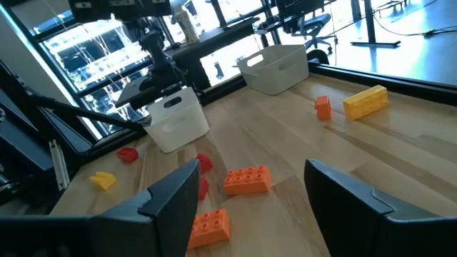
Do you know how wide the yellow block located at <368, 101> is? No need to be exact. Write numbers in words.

thirty-five millimetres

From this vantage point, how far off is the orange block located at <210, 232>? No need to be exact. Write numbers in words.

two hundred seventy-one millimetres

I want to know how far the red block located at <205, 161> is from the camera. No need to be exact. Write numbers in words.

four hundred nineteen millimetres

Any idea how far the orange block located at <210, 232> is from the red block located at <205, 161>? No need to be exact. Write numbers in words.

one hundred sixty-three millimetres

